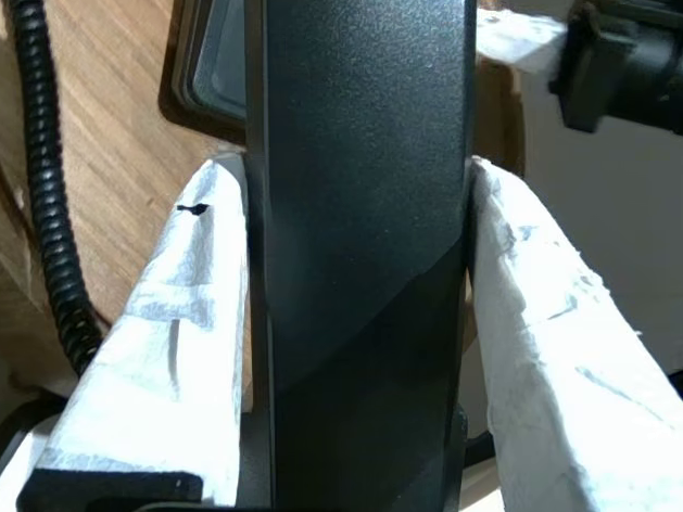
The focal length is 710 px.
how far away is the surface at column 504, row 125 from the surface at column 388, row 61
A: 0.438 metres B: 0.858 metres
A
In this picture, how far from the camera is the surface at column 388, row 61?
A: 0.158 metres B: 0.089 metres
B
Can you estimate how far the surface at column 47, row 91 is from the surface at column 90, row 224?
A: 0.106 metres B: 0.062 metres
B
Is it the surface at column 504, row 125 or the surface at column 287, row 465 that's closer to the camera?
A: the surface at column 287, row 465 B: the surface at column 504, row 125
A
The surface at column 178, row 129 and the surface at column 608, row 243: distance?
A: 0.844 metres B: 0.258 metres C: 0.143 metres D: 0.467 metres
A
